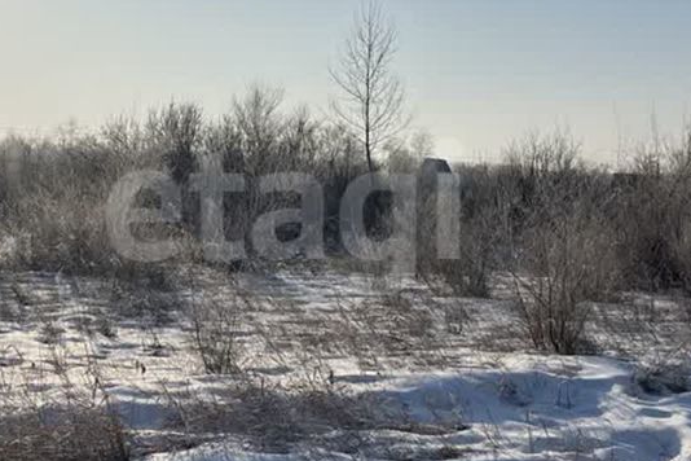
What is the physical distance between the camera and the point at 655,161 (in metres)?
13.9

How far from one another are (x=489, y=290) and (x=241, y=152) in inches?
406

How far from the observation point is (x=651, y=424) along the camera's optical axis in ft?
17.9

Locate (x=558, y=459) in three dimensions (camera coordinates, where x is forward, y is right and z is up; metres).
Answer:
(4.79, 1.10, -1.19)

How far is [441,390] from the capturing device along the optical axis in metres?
6.01

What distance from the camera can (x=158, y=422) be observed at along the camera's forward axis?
5.15 m

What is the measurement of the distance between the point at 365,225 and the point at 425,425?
13246 millimetres

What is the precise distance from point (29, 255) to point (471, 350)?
274 inches

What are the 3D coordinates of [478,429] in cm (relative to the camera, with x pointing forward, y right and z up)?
(533, 77, -115)

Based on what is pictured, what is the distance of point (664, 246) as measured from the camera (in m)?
12.2

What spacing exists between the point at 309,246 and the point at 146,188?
3.06 metres

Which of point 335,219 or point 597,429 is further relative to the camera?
point 335,219

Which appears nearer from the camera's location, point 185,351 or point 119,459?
point 119,459

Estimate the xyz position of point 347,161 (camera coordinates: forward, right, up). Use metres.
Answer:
(22.59, 0.04, 1.73)

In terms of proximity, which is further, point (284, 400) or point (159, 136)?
point (159, 136)

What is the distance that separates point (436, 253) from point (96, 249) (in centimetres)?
458

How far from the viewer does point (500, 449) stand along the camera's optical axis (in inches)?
194

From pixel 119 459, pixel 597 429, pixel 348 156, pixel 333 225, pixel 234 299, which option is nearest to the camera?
pixel 119 459

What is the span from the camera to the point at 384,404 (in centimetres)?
564

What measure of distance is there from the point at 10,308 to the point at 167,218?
5621 millimetres

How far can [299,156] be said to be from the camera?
2139cm

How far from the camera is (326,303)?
1006cm

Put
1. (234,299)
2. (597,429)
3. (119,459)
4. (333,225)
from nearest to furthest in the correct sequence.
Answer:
(119,459), (597,429), (234,299), (333,225)
